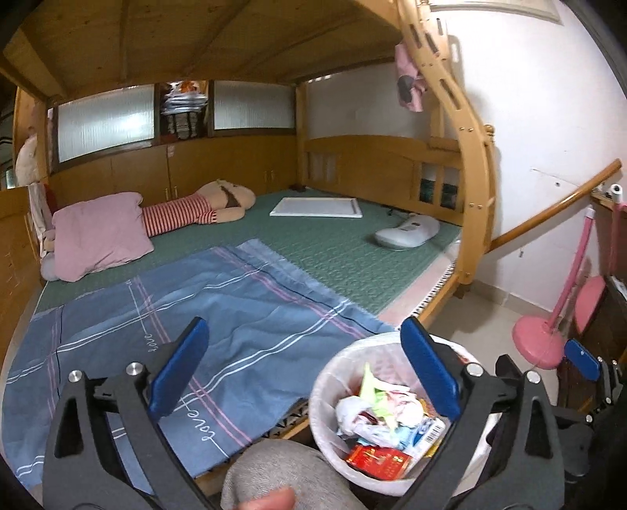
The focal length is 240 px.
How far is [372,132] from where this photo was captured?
4.676 feet

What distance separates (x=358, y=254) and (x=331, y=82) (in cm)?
145.3

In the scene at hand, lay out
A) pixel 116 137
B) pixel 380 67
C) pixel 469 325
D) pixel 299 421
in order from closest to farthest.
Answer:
pixel 299 421
pixel 469 325
pixel 116 137
pixel 380 67

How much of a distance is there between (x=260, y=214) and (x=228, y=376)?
1.031m

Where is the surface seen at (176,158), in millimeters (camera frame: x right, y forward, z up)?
(-829, 1322, 605)

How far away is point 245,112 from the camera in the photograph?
1551 mm

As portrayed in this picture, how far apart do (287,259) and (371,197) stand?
0.928 m

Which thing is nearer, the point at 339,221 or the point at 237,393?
the point at 237,393

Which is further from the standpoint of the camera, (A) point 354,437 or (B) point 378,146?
(B) point 378,146

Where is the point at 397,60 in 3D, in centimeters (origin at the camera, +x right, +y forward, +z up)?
(36.4, 66.0, 74.1)

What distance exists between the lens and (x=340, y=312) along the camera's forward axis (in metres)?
0.558

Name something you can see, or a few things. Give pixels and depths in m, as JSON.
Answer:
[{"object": "striped doll", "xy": [196, 212], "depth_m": 1.184}, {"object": "curved ladder post", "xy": [470, 196], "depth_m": 0.652}, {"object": "blue plaid sheet", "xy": [176, 318], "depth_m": 0.527}, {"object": "white board", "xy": [318, 207], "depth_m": 1.426}, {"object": "pink pillow", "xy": [98, 232], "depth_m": 0.761}]

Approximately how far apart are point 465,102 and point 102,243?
147.1cm

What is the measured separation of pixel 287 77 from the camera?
4.963 ft

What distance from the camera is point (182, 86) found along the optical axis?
1.322 metres

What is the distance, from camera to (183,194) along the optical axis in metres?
1.430

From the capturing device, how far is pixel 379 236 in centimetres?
87.1

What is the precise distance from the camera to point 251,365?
1.350 ft
